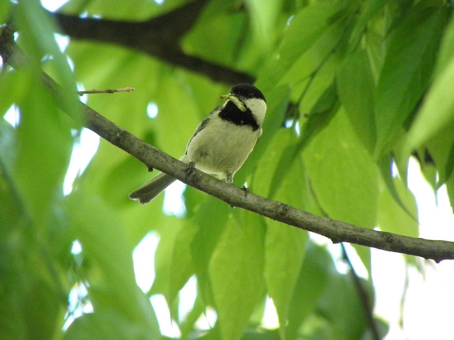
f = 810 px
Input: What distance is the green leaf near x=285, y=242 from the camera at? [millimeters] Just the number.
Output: 459
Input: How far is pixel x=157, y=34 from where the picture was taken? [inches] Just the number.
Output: 26
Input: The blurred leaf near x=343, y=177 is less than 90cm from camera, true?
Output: yes
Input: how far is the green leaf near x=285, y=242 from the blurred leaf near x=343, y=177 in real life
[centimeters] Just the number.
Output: 5
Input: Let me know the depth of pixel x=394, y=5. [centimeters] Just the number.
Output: 46
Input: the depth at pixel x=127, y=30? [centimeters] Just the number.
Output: 65
